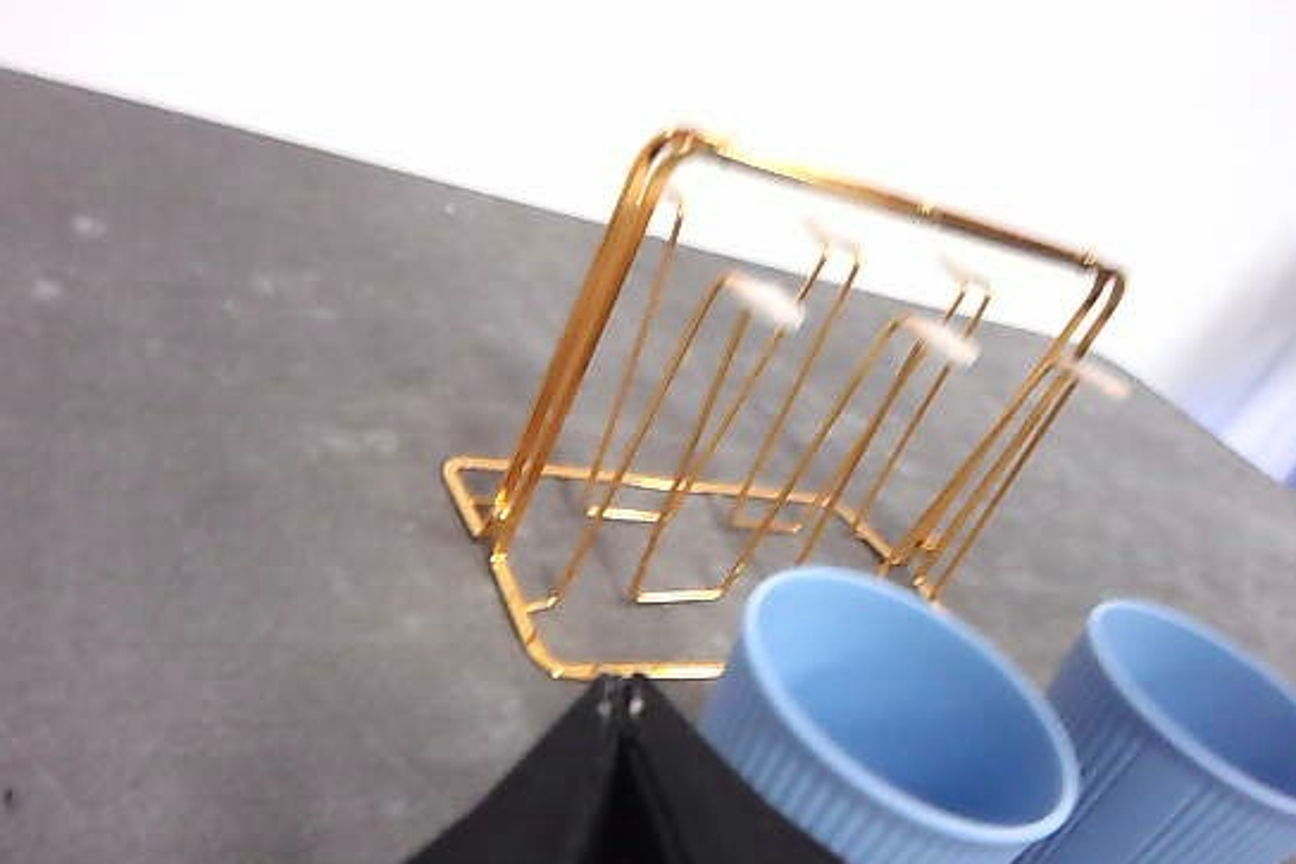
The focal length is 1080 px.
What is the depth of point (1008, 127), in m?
0.906
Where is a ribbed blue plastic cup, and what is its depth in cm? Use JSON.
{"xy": [865, 710], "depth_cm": 29.4}
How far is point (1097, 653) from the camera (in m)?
0.305
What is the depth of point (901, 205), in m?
0.372
